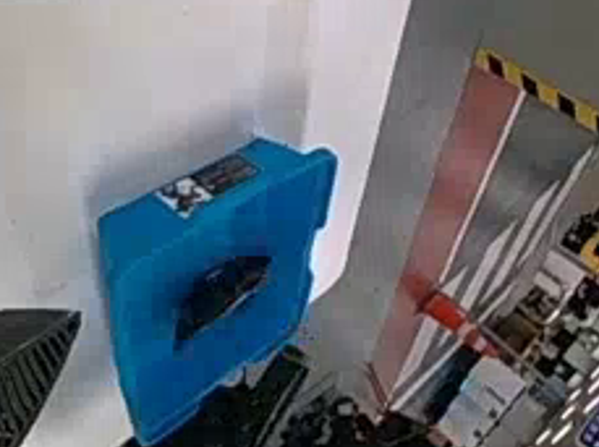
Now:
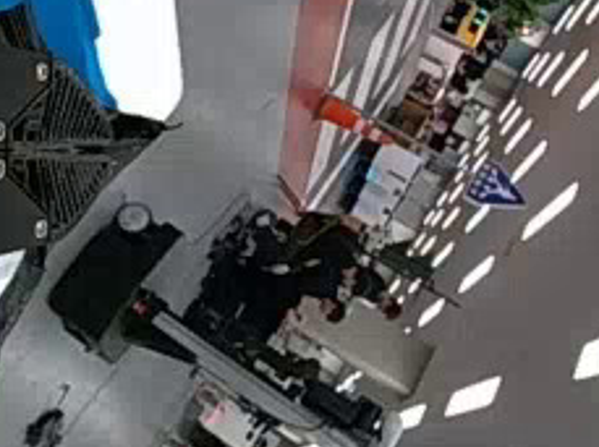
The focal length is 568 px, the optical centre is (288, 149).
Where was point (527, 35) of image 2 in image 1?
out of view
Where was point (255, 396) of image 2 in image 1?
out of view
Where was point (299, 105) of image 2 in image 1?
[405, 295]
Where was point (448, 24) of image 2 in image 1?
[571, 243]
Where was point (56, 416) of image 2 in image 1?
out of view
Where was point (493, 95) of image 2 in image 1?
out of view
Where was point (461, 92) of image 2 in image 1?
[579, 318]
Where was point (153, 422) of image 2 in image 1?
out of view
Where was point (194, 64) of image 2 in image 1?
hidden
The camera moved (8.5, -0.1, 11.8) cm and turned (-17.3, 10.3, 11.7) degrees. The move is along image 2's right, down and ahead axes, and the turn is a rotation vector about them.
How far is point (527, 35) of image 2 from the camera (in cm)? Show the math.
Match in image 1: out of view, so can't triangulate
Depth by eye: about 980.8 cm
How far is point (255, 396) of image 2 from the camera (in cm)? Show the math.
Match in image 1: out of view, so can't triangulate
Depth by eye: about 233.0 cm
